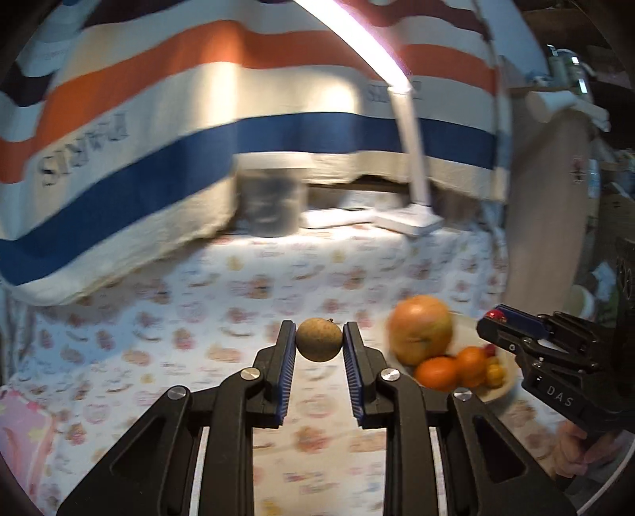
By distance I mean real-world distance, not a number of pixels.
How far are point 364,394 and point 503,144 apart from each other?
43.5 centimetres

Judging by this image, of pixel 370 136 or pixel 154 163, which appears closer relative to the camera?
pixel 154 163

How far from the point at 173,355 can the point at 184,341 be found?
2.6 centimetres

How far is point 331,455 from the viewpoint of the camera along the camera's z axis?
169 mm

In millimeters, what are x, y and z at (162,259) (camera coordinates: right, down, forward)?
(-182, -7, 248)

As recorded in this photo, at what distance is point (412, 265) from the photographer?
370 mm

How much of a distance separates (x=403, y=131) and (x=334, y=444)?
40.7 cm

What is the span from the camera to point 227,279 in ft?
0.927

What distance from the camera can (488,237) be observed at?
0.424m

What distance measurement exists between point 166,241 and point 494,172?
48.4cm

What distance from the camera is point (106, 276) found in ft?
0.622

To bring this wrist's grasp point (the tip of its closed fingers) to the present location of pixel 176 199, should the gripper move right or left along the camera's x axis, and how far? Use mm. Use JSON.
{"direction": "left", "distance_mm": 141}

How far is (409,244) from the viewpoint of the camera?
1.157 ft

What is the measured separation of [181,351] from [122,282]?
4.80 inches

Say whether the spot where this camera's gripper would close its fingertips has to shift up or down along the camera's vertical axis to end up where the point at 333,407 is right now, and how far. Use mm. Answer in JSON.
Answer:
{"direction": "down", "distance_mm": 115}

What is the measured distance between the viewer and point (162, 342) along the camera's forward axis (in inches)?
10.76

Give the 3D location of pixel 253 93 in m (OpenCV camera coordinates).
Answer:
(-0.089, -0.244, 0.276)

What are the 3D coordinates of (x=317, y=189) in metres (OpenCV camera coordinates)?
(0.002, -0.131, 0.409)

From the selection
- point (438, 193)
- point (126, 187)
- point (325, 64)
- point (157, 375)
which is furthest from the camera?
point (438, 193)

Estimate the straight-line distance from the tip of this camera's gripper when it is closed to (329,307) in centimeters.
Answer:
21.7

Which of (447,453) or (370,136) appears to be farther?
(370,136)

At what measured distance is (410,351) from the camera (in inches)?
9.71

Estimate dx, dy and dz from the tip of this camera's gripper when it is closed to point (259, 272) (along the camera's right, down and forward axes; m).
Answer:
(-0.069, -0.026, 0.162)

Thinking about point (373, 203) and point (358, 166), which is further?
point (373, 203)

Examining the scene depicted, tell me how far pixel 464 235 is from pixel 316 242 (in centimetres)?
29.5

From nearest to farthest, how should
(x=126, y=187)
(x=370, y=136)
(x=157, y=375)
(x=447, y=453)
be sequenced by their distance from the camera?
1. (x=447, y=453)
2. (x=126, y=187)
3. (x=157, y=375)
4. (x=370, y=136)

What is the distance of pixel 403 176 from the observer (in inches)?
15.04
